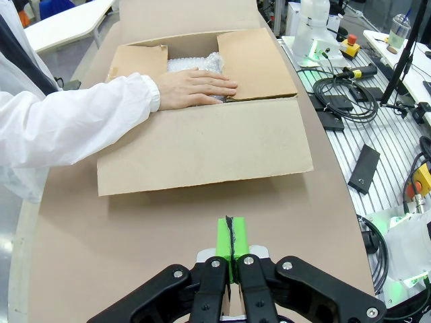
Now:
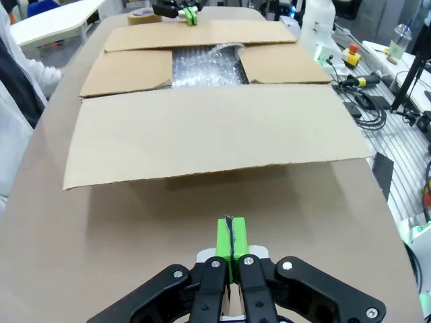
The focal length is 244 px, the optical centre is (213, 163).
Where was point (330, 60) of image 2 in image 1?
[326, 53]
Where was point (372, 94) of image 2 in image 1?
[367, 86]
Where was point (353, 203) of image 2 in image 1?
[315, 196]
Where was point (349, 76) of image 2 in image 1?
[345, 68]
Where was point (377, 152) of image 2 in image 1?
[364, 144]
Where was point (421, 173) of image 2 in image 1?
[410, 165]
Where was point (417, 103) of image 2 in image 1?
[412, 94]
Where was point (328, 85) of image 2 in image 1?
[293, 98]
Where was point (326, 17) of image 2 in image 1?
[320, 12]
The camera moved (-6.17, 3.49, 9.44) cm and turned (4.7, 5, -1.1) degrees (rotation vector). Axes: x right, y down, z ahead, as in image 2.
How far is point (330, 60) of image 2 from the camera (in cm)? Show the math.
Same point in image 1: (326, 53)
Lens distortion: too large to triangulate
Depth ≈ 79.1 cm
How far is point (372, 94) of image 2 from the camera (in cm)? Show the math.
Same point in image 1: (367, 86)
Lens distortion: too large to triangulate
Depth ≈ 74.8 cm
